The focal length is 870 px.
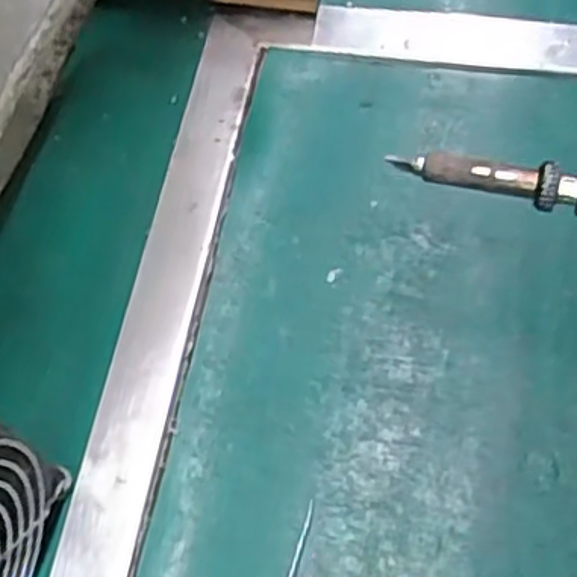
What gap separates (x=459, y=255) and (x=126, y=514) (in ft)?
0.616

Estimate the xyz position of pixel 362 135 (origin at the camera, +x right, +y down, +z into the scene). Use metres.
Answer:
(0.038, -0.077, 0.441)

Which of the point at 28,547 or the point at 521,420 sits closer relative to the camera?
the point at 28,547

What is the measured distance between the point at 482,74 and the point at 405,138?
0.056 metres

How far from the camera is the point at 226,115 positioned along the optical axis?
44.8 centimetres

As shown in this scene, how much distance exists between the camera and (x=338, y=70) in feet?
1.505

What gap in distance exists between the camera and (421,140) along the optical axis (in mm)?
441

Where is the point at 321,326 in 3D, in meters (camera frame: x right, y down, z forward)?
(0.016, 0.017, 0.398)

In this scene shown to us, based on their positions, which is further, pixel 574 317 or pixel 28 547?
pixel 574 317

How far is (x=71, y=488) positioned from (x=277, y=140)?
195 mm

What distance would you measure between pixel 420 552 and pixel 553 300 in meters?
0.129

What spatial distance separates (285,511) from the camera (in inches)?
14.13

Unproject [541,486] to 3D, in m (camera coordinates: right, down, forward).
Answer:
(0.104, 0.082, 0.353)

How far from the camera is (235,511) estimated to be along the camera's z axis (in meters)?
0.362

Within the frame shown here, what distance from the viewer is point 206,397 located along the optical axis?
15.18 inches

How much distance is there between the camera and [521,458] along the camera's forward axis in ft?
1.181

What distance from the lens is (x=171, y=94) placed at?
18.32 inches

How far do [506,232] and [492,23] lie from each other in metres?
0.122

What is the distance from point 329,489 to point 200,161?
0.177 m

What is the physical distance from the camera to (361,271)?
40.8 centimetres
